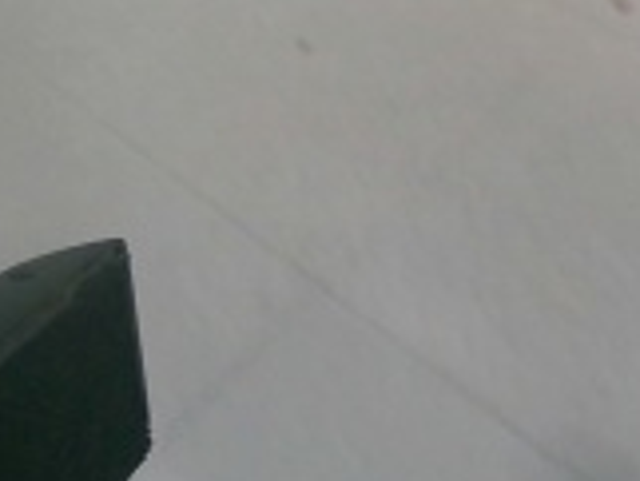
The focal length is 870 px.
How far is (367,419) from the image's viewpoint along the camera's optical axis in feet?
0.511

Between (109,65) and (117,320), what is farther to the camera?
(109,65)

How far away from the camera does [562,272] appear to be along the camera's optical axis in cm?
16.2

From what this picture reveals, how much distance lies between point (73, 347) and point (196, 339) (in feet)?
0.292

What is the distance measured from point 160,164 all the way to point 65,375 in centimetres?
12.1

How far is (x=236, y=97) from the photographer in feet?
0.676

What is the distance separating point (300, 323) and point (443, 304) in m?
0.028

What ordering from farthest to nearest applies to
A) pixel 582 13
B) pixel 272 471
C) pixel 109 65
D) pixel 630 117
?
pixel 109 65
pixel 582 13
pixel 630 117
pixel 272 471

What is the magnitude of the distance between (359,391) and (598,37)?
0.100 m

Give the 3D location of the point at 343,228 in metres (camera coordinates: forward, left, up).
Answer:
(0.179, -0.006, 0.002)

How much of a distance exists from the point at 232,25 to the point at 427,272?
3.49 inches

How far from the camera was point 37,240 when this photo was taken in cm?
19.5

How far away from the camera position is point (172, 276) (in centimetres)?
18.2

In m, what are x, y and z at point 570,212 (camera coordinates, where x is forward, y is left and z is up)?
(0.166, -0.050, 0.005)

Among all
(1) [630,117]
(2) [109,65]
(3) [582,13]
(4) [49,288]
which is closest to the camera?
(4) [49,288]

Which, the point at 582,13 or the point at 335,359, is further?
the point at 582,13

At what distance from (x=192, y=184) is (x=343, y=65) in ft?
0.147

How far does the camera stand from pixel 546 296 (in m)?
0.160

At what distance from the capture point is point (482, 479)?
0.476ft

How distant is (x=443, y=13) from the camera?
0.206 m

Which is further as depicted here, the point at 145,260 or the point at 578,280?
the point at 145,260

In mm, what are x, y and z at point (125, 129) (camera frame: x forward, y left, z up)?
(208, 43, 26)

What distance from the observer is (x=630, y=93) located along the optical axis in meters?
0.181
